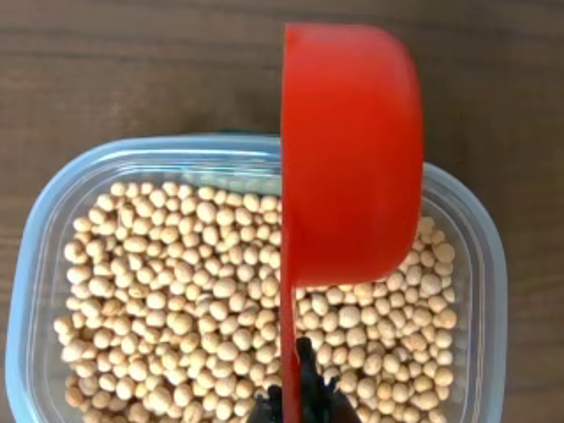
> Please report the distance between the lens and the point at (29, 372).
The depth is 0.185 meters.
> How far off is the point at (374, 422) from the point at (154, 25)?
Close to 0.206 meters.
> Can you tell me which is farther away, the point at (27, 289) or the point at (508, 161)?
Probably the point at (508, 161).
> The point at (182, 332) or the point at (154, 25): which one is farther away from the camera?
That would be the point at (154, 25).
> How far off is the point at (374, 422) from whoever took this picture?
Its depth is about 0.194 meters.
> How far from the camera would you say the point at (30, 304) is?
It's 0.189 meters away.
